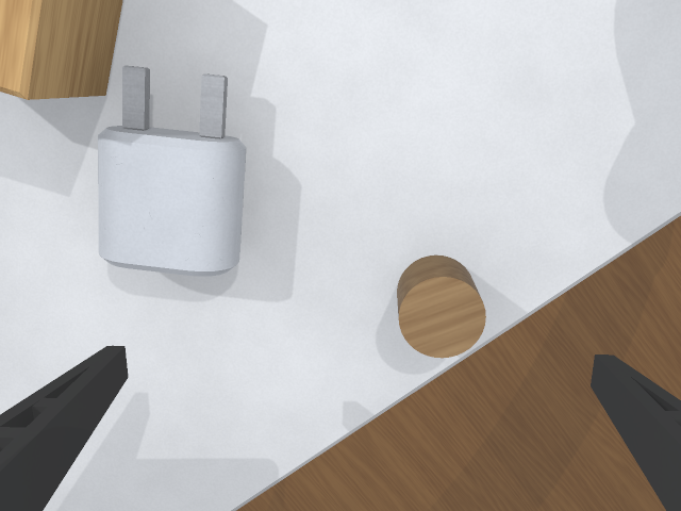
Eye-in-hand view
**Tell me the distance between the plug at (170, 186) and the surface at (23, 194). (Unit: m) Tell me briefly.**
Close to 0.062 metres.

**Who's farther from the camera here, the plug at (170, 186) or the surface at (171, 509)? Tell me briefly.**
The surface at (171, 509), I'd say.

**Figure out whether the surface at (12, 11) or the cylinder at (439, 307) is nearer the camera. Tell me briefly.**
I'd say the surface at (12, 11).

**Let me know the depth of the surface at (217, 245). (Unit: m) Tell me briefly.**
About 0.176 metres.

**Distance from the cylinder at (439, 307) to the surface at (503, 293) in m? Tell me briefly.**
About 0.032 metres apart.

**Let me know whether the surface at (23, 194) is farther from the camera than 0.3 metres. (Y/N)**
N

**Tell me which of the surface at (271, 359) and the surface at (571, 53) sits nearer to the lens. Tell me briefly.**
The surface at (571, 53) is nearer the lens.

